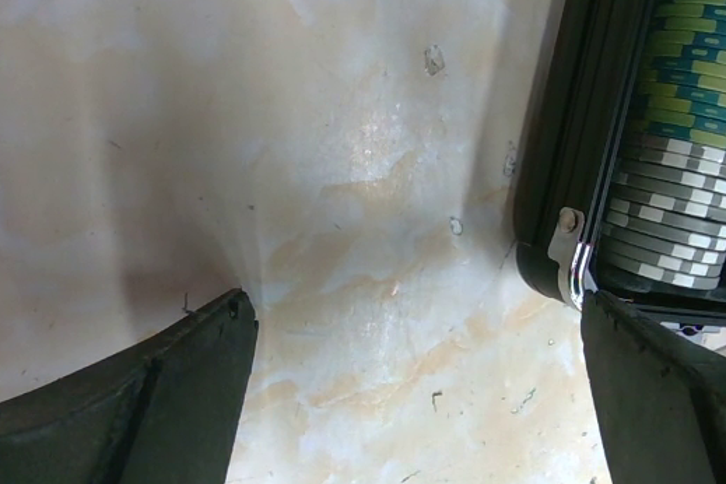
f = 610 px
Do you need to move left to be aligned with the black case at (570, 154)? (Y/N)
N
With 7.6 cm more along my pointing direction, would I still be short of the black case at (570, 154)? (Y/N)
N
